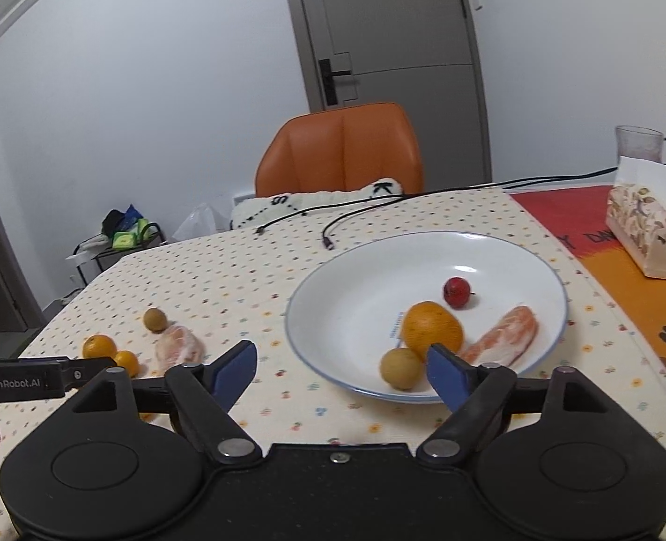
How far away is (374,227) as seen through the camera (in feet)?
1.57

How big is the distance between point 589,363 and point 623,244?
210mm

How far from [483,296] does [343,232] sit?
0.25 m

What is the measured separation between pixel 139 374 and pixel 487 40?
5.765 feet

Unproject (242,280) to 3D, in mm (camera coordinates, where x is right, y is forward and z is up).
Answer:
(-108, 411, -13)

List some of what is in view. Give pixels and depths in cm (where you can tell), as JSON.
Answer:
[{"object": "yellowish round fruit", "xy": [401, 368], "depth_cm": 20.0}, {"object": "glass", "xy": [636, 144]}, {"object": "red fruit", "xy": [457, 292], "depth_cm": 26.6}, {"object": "patterned paper bag", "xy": [653, 234]}, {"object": "white plate", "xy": [311, 292], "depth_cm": 29.1}]

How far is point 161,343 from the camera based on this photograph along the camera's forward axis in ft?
0.95

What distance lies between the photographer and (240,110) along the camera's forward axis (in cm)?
160.3

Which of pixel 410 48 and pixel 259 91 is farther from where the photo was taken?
pixel 259 91

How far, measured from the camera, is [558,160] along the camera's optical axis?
1.00 m

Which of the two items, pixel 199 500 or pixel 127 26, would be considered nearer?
pixel 199 500

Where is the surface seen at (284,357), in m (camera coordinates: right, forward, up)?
(-0.039, 0.274, -0.070)

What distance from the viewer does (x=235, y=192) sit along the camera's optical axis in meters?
1.81

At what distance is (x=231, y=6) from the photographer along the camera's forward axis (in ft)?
4.39

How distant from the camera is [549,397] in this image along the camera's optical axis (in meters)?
0.07

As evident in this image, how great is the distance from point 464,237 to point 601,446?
0.29 metres

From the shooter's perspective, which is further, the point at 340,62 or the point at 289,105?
the point at 289,105

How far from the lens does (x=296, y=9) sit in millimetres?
1343
